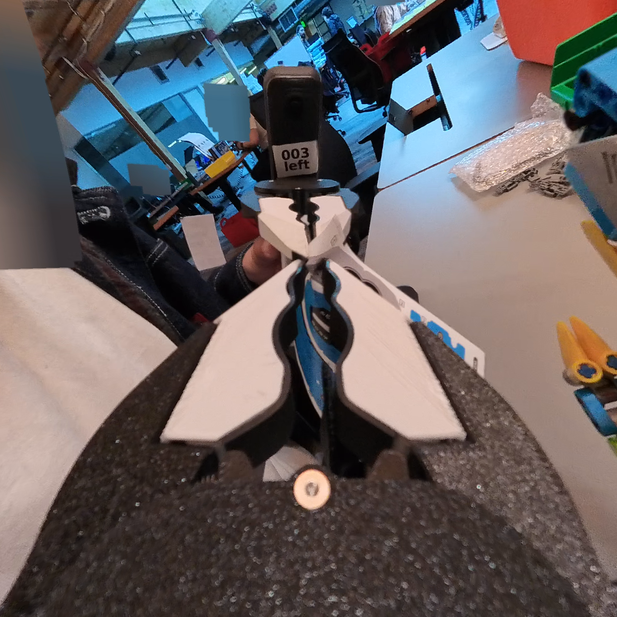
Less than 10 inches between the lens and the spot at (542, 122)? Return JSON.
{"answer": false}
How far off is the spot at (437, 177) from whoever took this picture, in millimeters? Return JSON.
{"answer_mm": 558}
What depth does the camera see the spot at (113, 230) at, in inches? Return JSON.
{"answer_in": 12.8}
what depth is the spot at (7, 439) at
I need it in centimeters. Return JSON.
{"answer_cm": 16.8}
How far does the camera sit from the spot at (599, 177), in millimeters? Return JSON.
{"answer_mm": 82}
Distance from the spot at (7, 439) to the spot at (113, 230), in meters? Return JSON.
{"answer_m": 0.225}
